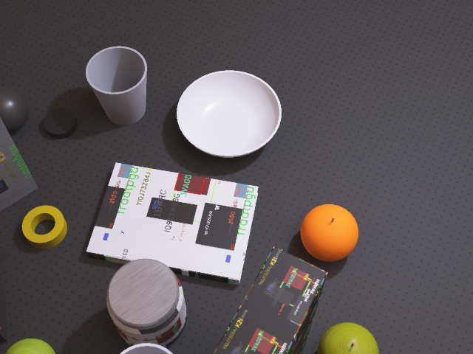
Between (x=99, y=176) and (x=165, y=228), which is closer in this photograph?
(x=165, y=228)

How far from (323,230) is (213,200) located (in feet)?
0.53

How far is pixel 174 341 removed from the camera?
0.81m

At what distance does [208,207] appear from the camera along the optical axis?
89.2 cm

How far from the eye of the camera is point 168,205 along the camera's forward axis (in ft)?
2.93

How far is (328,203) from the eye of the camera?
3.004 ft

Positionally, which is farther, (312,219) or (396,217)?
(396,217)

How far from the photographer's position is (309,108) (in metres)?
0.99

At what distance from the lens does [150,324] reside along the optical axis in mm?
735

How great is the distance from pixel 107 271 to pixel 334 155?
1.167ft

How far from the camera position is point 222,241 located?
34.13 inches

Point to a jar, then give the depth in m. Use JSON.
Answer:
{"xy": [147, 303], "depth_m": 0.745}

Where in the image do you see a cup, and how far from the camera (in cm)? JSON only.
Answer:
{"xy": [119, 77], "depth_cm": 97.9}

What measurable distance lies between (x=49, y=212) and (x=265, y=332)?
0.45 metres

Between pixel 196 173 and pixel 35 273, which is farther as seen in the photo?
pixel 196 173

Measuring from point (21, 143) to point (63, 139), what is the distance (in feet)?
0.20

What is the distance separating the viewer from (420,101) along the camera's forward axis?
1002 millimetres

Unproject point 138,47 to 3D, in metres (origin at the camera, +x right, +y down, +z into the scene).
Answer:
(-0.155, -0.205, 1.055)

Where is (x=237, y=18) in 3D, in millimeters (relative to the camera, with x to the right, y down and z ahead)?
(2, -258, 1085)
